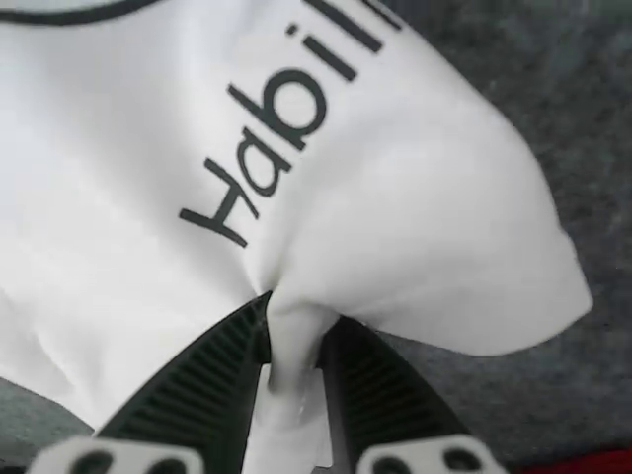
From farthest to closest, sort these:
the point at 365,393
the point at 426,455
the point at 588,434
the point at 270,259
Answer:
the point at 588,434 → the point at 270,259 → the point at 365,393 → the point at 426,455

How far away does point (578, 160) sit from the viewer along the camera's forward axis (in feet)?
0.39

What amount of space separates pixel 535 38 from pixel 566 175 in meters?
0.04

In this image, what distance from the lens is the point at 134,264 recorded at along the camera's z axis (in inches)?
5.89

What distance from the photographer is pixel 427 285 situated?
0.13 metres

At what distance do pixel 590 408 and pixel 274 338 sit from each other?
0.440 ft

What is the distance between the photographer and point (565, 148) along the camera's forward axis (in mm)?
118

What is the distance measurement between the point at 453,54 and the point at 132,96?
0.08 metres

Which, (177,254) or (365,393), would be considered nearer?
(365,393)

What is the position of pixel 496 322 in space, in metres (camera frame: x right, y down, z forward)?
(0.058, 0.028, 0.141)

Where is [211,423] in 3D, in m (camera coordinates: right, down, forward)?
(-0.019, 0.036, 0.085)

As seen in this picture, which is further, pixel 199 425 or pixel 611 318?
pixel 611 318

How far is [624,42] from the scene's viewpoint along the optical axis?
10.3 cm

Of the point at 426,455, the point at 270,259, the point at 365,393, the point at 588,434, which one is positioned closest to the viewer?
the point at 426,455

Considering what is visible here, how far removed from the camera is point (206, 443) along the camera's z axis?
8.1 cm

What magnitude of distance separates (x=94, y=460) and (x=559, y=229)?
0.12 meters

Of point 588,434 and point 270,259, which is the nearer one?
point 270,259

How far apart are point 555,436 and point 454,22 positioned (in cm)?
16.8

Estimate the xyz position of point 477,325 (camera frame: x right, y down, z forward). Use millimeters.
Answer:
(53, 29, 143)

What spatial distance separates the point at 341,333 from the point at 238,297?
0.04 meters

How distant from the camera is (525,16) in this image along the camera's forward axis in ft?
0.34

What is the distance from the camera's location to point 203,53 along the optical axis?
10.9cm

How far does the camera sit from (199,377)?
0.10 meters
